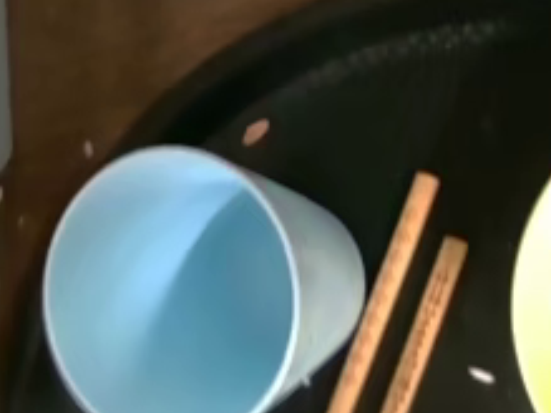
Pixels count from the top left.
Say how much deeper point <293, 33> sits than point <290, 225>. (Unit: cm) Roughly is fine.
7
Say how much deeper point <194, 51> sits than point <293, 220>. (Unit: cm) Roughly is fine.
10
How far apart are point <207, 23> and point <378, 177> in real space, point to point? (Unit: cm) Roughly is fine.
9
